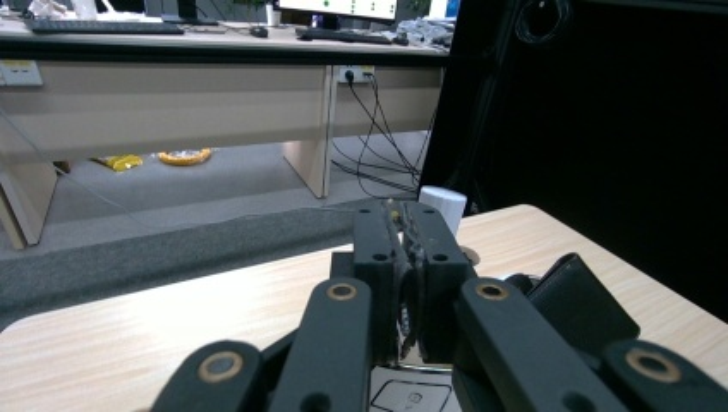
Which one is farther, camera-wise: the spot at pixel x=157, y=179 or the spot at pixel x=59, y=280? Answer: The spot at pixel x=157, y=179.
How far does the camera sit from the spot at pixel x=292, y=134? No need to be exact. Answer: 5ft.
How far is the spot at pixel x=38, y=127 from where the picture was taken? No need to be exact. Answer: 4ft.
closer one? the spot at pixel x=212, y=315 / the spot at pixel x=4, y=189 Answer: The spot at pixel x=212, y=315.
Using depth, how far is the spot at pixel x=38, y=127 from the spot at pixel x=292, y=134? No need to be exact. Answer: 3ft.
